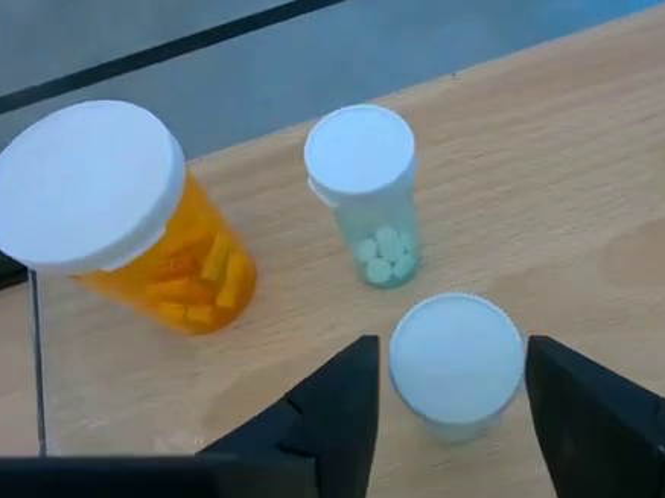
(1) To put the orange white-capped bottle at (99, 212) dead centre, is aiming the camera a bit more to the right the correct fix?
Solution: no
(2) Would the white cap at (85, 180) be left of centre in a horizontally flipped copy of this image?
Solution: no
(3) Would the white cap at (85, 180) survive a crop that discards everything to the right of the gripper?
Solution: yes
